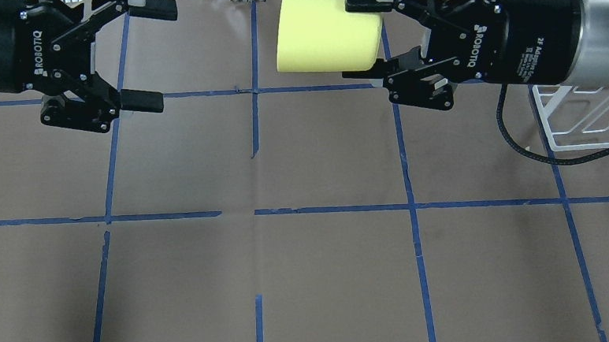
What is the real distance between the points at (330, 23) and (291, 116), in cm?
49.9
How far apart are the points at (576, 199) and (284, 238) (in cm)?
46.4
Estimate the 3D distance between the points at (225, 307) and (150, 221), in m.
0.19
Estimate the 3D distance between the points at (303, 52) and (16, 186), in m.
0.65
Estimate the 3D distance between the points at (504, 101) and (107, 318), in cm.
74.1
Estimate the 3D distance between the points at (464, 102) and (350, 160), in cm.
23.1
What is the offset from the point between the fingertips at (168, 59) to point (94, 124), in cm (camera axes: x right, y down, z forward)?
-6.9, 5.0, 2.6
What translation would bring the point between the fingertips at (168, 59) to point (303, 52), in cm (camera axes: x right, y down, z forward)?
11.4, -0.8, 0.6
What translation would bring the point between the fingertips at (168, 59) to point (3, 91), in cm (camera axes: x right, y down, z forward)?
-12.2, 3.5, -3.7
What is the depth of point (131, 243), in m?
0.87
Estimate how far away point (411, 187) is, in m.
0.89
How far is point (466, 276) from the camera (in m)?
0.82
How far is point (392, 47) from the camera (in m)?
1.00
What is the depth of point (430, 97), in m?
0.51
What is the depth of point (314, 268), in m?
0.84
